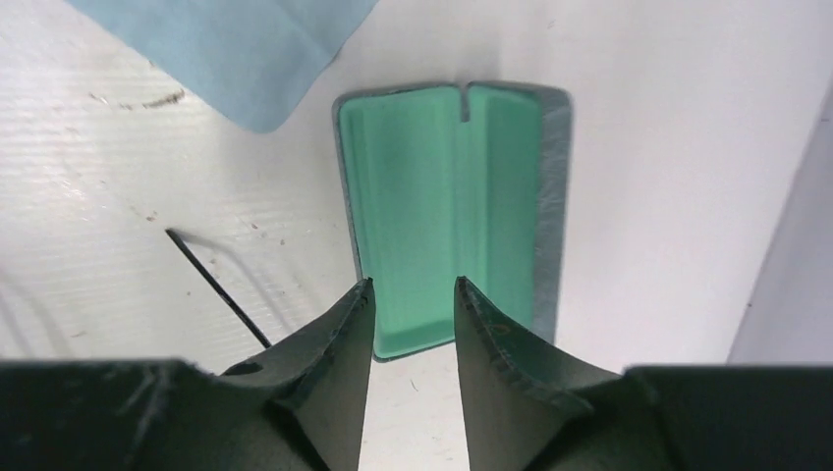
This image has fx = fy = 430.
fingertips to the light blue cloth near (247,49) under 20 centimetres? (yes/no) Yes
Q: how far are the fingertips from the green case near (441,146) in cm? 11.5
